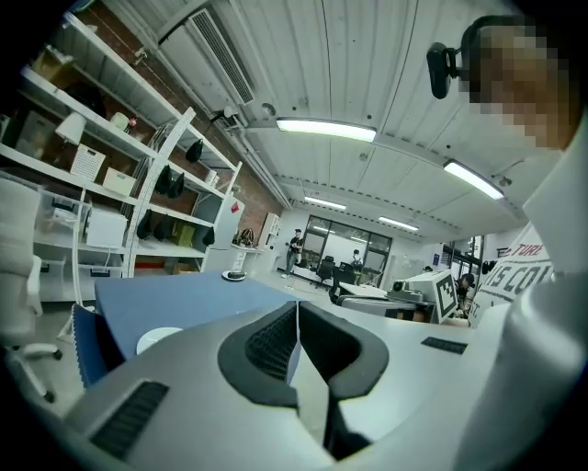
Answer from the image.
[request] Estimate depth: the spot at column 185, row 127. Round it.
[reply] 35 in
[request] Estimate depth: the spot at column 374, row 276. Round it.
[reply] 184 in
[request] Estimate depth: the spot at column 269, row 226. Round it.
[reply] 172 in
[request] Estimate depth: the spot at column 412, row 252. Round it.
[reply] 171 in
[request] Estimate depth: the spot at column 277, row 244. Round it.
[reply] 210 in
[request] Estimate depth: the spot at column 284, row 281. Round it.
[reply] 158 in
